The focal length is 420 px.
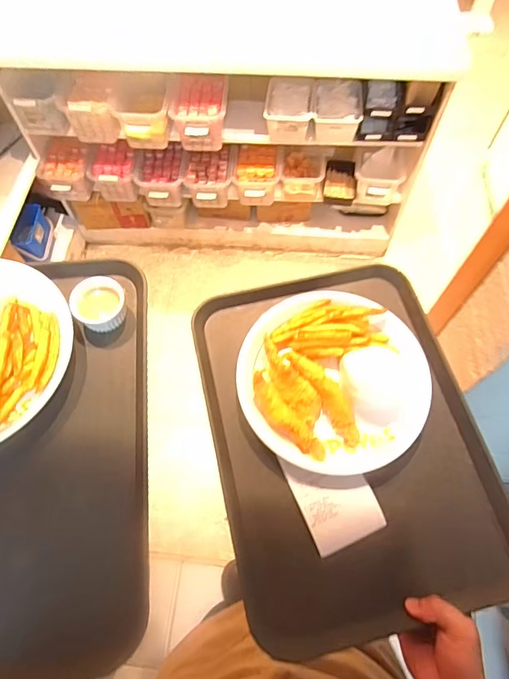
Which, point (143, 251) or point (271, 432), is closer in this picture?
point (271, 432)

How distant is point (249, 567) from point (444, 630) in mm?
191

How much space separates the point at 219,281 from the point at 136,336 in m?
1.640

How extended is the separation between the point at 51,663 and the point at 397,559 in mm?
330

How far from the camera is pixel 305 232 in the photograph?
204.1 centimetres

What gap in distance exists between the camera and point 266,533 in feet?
1.425

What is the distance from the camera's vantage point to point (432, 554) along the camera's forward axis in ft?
1.426

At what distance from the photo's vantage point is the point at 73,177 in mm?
1725

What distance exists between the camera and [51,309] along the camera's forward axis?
46.7 cm

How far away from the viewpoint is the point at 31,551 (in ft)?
1.244

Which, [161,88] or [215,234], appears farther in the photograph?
[215,234]

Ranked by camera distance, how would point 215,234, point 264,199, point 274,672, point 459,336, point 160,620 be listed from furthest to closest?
point 215,234 → point 264,199 → point 160,620 → point 459,336 → point 274,672

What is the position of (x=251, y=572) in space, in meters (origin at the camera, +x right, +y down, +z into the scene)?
(-0.003, 0.236, 0.420)

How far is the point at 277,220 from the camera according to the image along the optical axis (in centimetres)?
201.4

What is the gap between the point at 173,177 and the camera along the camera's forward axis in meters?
1.733

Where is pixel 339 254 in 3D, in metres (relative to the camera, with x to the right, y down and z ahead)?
(0.428, -0.428, 2.082)

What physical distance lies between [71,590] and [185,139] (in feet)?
5.034

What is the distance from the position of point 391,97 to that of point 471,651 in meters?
1.550

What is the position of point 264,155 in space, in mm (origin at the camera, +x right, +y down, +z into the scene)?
(44, -790, 1781)

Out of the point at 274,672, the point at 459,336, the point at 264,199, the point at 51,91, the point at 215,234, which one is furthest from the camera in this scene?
the point at 215,234

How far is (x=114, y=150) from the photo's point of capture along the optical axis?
174.6 centimetres

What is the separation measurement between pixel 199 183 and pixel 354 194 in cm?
65.3

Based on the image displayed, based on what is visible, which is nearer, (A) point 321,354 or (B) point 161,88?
(A) point 321,354
